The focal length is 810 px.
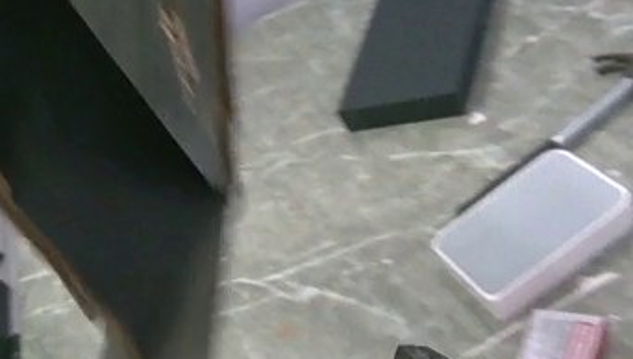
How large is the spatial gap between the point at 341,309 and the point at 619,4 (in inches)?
12.24

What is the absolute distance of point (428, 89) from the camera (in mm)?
644

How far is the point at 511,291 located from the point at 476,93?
0.210m

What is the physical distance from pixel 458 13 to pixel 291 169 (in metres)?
0.183

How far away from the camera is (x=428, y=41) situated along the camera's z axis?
0.686 meters

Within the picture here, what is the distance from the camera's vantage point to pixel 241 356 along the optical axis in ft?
1.875

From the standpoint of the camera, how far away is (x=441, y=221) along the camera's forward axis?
1.900 feet

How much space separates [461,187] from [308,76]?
0.232 metres

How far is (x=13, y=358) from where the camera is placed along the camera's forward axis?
0.686 meters

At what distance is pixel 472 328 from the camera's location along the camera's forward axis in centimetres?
50.9

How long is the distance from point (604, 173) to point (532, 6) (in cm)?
19.8

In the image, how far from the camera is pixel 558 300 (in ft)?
1.635

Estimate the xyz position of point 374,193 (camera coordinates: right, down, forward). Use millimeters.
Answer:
(42, 12, 627)

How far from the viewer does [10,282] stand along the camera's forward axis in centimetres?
77.2

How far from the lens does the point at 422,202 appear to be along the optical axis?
23.59 inches

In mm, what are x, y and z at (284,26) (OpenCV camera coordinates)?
(-37, -156, 855)

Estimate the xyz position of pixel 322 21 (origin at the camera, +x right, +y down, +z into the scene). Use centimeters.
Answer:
(0.2, -15.5, 82.6)

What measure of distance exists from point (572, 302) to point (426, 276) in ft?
0.316
